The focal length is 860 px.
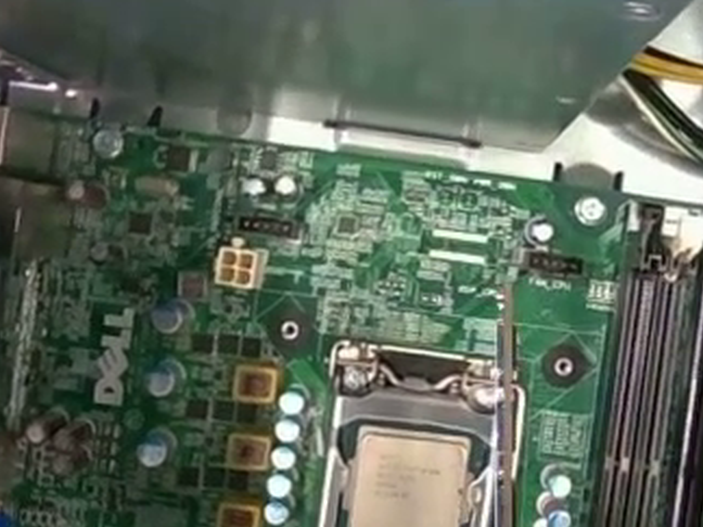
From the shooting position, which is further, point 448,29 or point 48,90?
point 48,90

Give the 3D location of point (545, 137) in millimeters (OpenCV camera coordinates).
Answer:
(49, -32, 215)

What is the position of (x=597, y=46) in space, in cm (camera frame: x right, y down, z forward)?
(3.6, -3.2, 12.3)

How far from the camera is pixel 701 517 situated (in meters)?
0.220

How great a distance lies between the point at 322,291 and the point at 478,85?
0.089 meters

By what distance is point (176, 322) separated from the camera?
23.2cm

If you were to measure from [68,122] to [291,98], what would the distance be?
0.225ft

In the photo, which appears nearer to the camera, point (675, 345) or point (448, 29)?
point (448, 29)

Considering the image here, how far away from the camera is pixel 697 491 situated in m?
0.220

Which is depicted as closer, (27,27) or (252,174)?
(27,27)

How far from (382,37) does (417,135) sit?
9.9 centimetres

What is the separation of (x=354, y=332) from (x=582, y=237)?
6.7 centimetres

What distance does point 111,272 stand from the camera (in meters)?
0.242

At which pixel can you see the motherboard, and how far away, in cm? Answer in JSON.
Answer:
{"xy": [155, 382], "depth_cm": 23.2}

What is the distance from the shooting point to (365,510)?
9.03 inches

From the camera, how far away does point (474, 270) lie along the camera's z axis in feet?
0.764

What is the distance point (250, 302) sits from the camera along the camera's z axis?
23.8cm

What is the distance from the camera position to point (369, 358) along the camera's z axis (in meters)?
0.232

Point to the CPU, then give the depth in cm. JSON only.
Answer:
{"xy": [406, 493], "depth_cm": 22.8}
